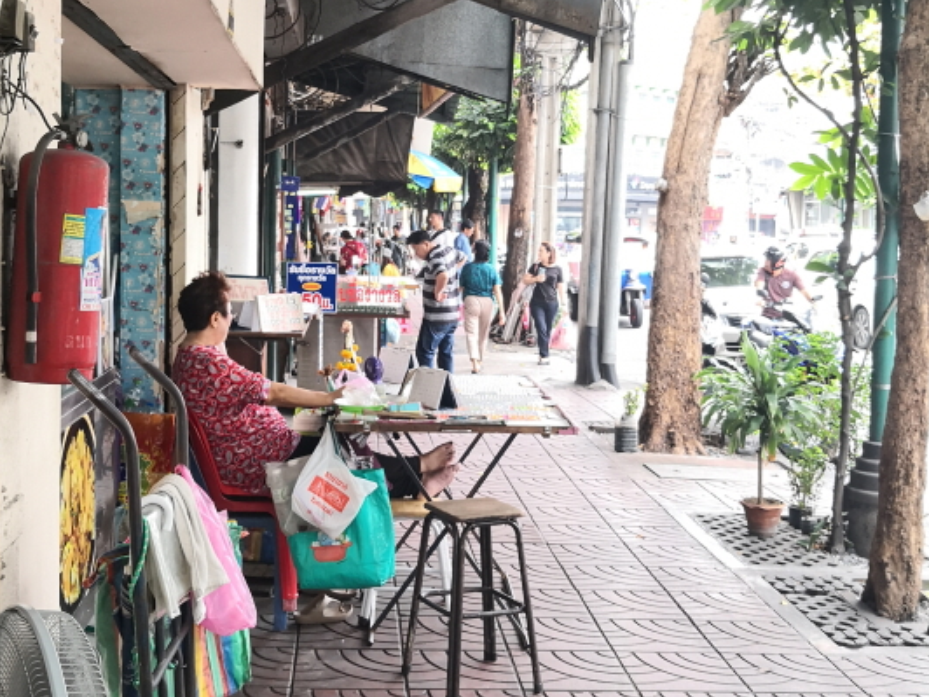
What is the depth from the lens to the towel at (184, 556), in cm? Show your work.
Edge pixels: (166, 474), (199, 622)
Real size across the view ≈ 31.0 cm
Size in pixels = √((199 − 166)² + (622 − 474)²) = 152 px
Focal length ≈ 1180 px
Distance = focal length × real size / size in pixels = 1180 × 31.0 / 152 = 240.7 cm
